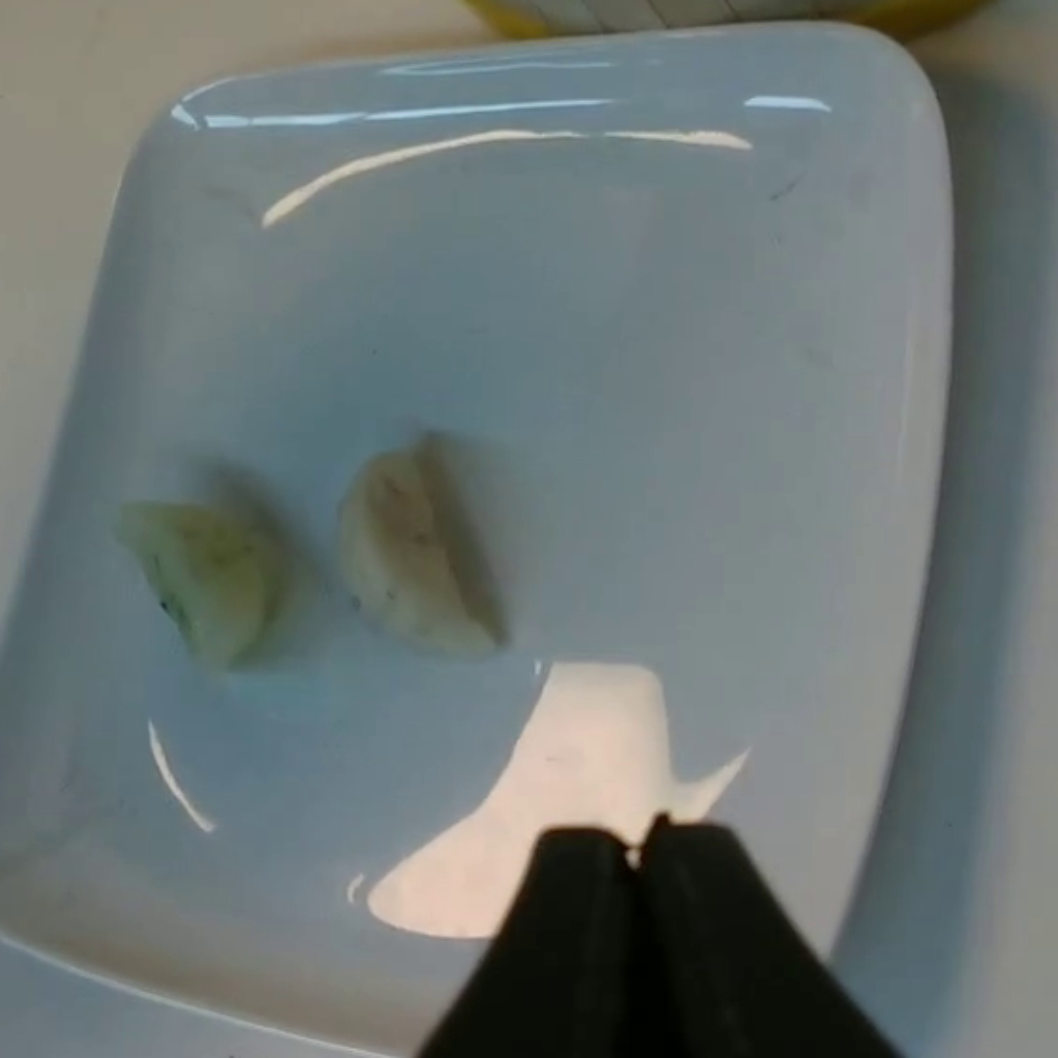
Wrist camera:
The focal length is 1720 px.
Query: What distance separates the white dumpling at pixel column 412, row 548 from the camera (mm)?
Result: Maybe 392 millimetres.
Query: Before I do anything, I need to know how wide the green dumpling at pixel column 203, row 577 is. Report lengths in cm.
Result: Close to 3.1 centimetres.
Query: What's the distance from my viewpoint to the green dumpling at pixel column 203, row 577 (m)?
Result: The camera is 0.411 metres from the green dumpling at pixel column 203, row 577.
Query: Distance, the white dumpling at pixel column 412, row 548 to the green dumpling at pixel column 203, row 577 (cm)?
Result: approx 5.5 centimetres
